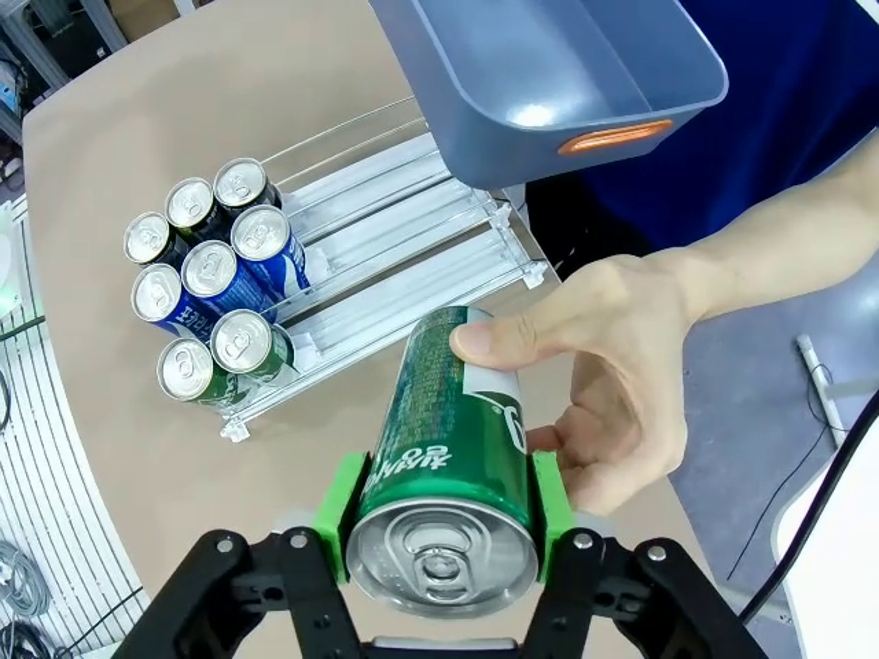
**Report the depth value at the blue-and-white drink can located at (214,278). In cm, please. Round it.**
The blue-and-white drink can located at (214,278) sits 38 cm from the camera.

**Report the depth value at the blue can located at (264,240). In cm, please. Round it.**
The blue can located at (264,240) sits 39 cm from the camera.

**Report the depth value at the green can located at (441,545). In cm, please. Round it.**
The green can located at (441,545) sits 11 cm from the camera.

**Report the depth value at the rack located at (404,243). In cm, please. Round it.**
The rack located at (404,243) sits 54 cm from the camera.

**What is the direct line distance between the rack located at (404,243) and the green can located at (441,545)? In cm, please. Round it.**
Between the rack located at (404,243) and the green can located at (441,545), the distance is 46 cm.

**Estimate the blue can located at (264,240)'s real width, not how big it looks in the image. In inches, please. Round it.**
Measured across, the blue can located at (264,240) comes to 2 in.

